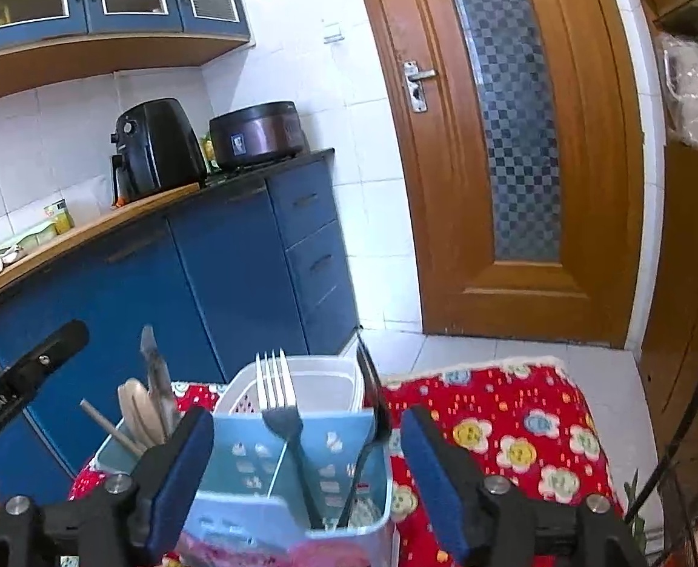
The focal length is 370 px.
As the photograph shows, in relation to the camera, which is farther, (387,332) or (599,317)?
(387,332)

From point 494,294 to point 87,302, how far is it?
4.173 feet

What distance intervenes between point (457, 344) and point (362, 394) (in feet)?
3.928

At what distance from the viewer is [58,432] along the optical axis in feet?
1.595

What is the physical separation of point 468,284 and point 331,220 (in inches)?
22.39

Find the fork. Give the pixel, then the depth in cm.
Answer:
(283, 417), 21.3 cm

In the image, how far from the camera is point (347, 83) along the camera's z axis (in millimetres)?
1215

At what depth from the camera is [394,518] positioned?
267 mm

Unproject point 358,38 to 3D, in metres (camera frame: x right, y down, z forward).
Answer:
(0.059, -0.872, 1.115)

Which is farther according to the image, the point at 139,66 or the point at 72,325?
the point at 139,66

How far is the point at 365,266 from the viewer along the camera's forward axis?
1.529 metres

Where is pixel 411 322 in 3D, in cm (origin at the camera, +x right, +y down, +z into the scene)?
(26.5, 16.3, 156.0)

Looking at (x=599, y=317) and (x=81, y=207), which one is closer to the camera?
(x=81, y=207)

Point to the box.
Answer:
[292,487]

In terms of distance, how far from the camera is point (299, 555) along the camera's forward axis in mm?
180

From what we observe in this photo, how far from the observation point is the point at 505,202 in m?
1.175

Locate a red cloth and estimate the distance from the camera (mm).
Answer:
[505, 441], 312 mm

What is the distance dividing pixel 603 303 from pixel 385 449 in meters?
1.322

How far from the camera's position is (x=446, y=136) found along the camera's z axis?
1152mm

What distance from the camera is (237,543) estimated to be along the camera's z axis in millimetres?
177
